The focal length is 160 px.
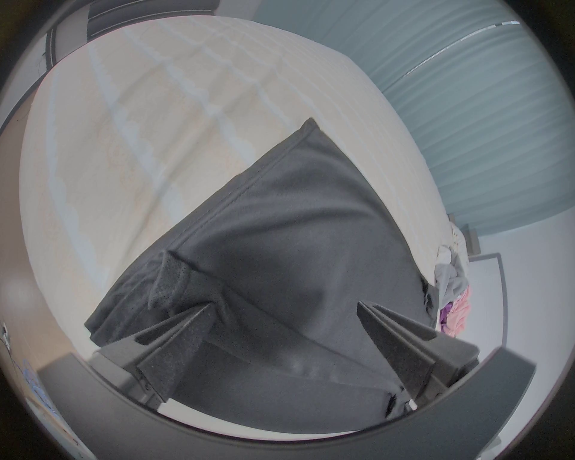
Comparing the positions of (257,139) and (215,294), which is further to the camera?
(257,139)

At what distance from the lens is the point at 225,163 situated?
4.65 inches

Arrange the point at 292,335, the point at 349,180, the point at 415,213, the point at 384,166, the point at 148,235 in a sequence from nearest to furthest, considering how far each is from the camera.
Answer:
the point at 148,235, the point at 292,335, the point at 349,180, the point at 384,166, the point at 415,213

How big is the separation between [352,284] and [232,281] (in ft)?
0.413

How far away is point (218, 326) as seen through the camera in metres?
0.090

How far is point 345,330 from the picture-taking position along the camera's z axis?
0.143 metres

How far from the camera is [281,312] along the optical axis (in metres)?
0.113

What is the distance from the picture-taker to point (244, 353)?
92mm

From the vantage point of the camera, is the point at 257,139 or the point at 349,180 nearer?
the point at 257,139

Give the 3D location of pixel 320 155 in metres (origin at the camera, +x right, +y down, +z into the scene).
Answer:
(0.040, -0.088, 0.171)

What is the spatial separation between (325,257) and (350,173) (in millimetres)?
124

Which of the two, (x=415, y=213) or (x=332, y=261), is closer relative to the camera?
(x=332, y=261)

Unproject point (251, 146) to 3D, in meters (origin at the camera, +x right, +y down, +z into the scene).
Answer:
(-0.033, -0.078, 0.134)

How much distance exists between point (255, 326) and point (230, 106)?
0.203m

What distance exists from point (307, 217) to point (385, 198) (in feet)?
0.643

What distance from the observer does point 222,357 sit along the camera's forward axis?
84 millimetres

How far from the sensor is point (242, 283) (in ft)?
0.343

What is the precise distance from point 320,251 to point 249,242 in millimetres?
68

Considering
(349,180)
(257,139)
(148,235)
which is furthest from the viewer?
(349,180)

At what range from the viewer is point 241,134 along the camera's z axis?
0.131m

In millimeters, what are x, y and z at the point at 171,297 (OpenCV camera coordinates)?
(-73, 43, 80)

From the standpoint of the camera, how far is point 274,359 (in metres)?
0.101

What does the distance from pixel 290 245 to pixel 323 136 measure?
0.155 metres
